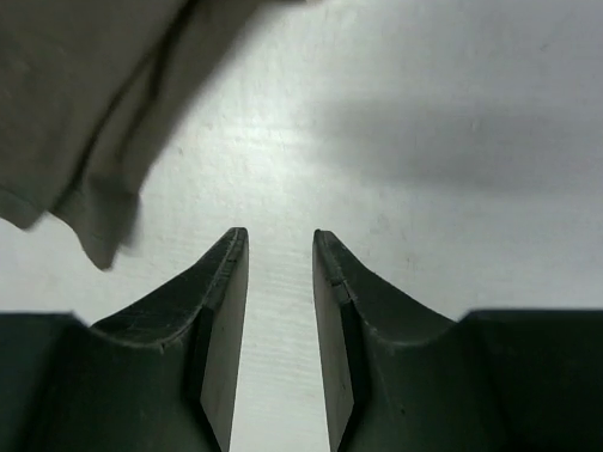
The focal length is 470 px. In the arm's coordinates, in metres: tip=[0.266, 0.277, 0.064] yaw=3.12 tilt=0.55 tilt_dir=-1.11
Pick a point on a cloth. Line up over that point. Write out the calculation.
Cloth: at (66, 12)
Spot straight below the gripper: (312, 164)
Error right in the image ≈ -0.107 m
Error up in the image ≈ 0.061 m
Image right, in the arm's axes = (cos(yaw), sin(yaw)) = (cos(3.12), sin(3.12)) = (-1.000, 0.022)
Image up, in the arm's axes = (-sin(yaw), cos(yaw)) = (-0.022, -1.000)
Move = error right · image right + error up · image up = -0.107 · (-1.000, 0.022) + 0.061 · (-0.022, -1.000) = (0.106, -0.063) m
Goal = tip + move = (0.266, 0.277) + (0.106, -0.063) = (0.372, 0.214) m
Length of the move = √(0.106² + (-0.063)²) = 0.123 m
Already lined up (within 0.02 m)? 0.123 ≥ 0.02, so no
